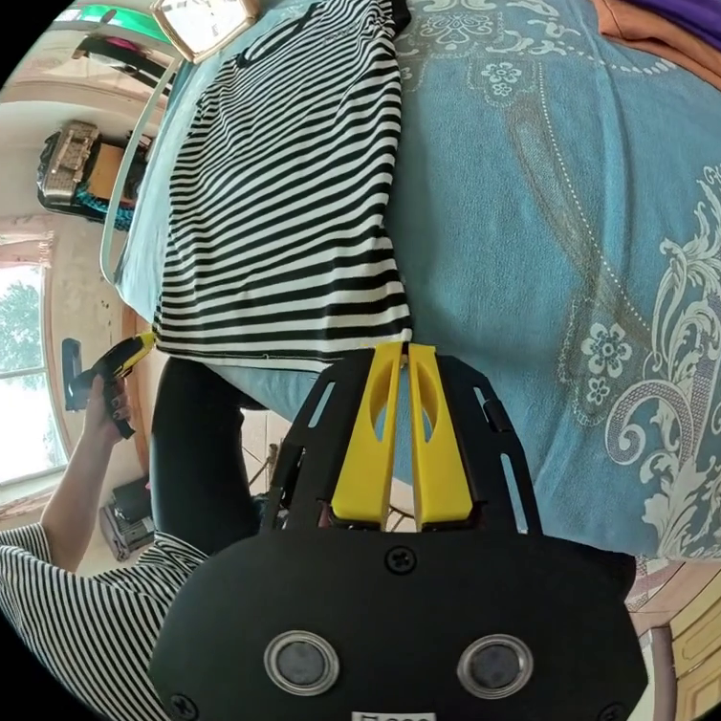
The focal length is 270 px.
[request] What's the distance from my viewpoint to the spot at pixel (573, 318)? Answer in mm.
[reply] 135 millimeters.
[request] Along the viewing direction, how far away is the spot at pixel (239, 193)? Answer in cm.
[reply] 29.7 centimeters.
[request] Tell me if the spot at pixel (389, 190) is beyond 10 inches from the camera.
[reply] No.
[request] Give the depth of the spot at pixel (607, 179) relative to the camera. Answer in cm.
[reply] 10.6 centimeters.
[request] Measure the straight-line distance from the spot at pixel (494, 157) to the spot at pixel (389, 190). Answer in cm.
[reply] 8.8 centimeters.
